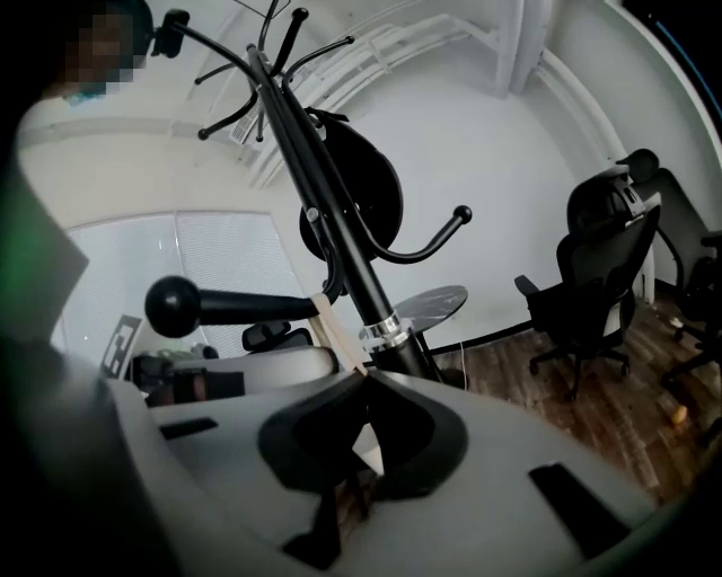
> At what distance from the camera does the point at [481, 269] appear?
About 124.5 cm
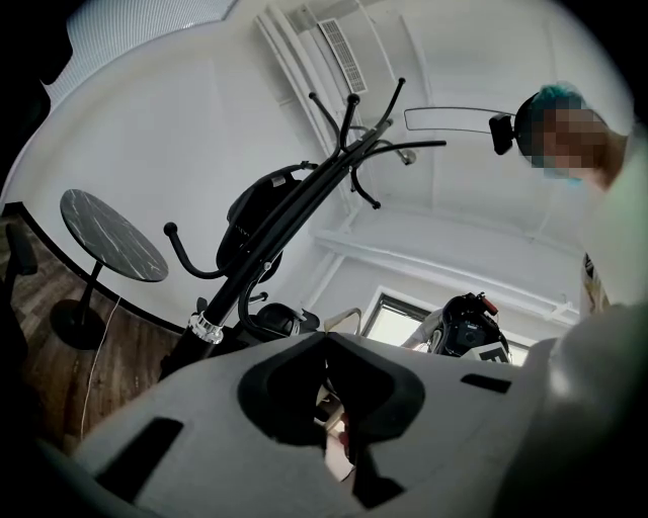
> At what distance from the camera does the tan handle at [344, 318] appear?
About 11.6 cm
